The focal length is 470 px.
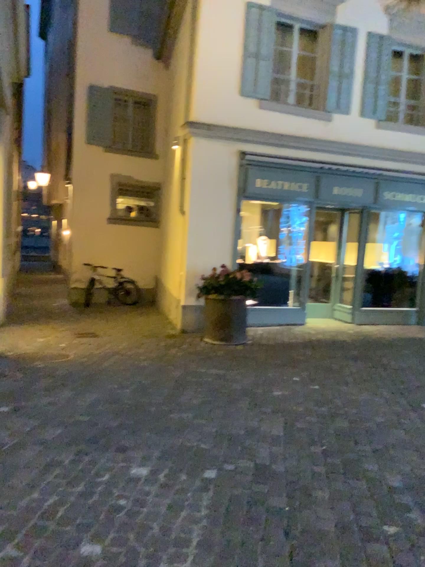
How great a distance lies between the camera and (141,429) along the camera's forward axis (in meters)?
3.20

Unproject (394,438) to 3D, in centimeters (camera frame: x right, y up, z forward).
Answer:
(129, -114, 331)

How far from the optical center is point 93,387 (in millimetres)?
4043

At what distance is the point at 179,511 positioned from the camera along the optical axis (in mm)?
2213

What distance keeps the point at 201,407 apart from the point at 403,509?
174 centimetres

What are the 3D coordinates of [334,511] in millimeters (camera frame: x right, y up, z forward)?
(604, -1153, 2301)

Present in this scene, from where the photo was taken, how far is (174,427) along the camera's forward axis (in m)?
3.28

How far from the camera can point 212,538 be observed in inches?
79.5

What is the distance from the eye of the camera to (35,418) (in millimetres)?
3268

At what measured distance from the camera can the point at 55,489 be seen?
2.34 m

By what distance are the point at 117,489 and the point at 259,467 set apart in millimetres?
839

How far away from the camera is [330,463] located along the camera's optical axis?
9.36 ft

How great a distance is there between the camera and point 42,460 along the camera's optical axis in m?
2.65

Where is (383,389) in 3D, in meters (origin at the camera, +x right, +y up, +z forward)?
(1.65, -1.09, 4.51)
